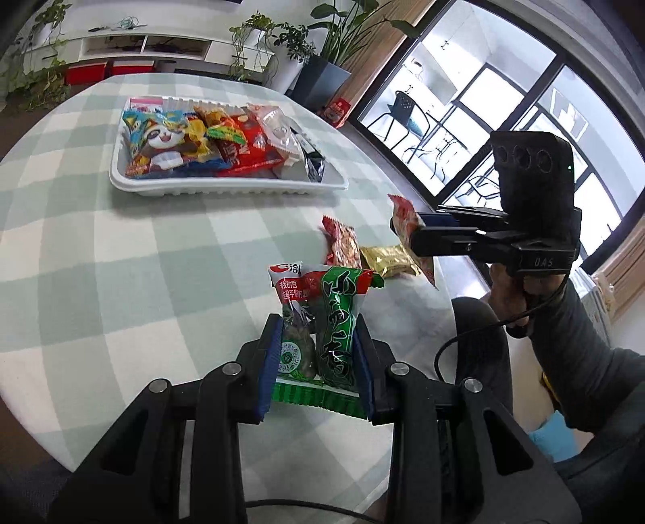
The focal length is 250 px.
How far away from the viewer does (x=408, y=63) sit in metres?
2.193

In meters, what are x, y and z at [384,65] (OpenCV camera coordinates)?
(0.732, -2.025, 1.940)

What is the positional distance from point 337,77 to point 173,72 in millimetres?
1456

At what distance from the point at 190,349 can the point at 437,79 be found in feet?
12.528

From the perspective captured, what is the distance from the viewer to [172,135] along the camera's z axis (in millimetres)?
163

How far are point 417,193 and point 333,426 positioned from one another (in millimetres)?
2510

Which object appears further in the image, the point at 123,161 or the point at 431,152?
the point at 431,152

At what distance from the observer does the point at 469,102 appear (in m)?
2.567

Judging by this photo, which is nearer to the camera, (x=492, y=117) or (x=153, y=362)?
(x=153, y=362)

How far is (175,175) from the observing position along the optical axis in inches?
7.19

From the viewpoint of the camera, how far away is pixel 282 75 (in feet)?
5.488

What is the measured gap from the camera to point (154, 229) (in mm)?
174

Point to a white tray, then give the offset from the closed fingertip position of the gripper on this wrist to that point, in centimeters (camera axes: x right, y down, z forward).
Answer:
[225,188], offset (-8.0, -9.9, 7.7)

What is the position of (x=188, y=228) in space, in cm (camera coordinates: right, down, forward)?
(-10.7, -2.6, 19.2)

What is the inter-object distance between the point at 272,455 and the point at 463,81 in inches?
162.78

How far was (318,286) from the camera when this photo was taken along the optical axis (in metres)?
0.126

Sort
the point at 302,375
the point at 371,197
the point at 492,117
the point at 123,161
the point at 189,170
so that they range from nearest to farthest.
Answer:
the point at 302,375 < the point at 123,161 < the point at 189,170 < the point at 371,197 < the point at 492,117

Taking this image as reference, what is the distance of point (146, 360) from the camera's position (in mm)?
120
